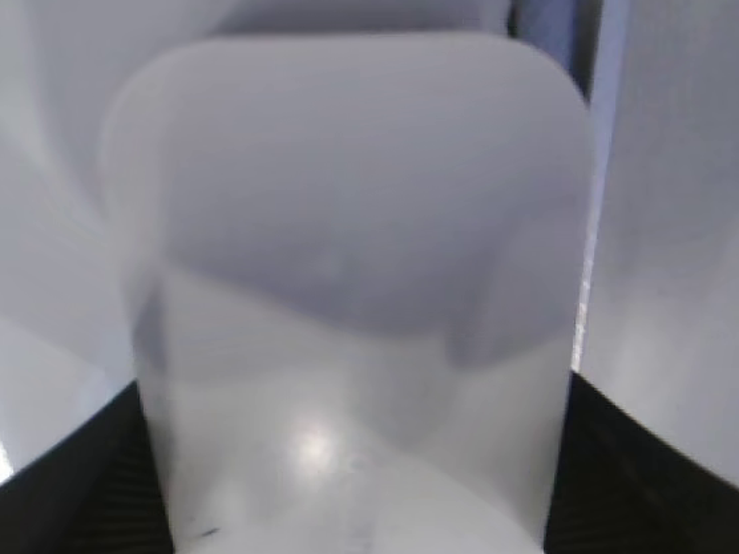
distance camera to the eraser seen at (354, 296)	89 mm.
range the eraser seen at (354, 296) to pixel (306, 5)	51 mm.
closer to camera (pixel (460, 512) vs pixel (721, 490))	Pixel (721, 490).
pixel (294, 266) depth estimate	87 mm.
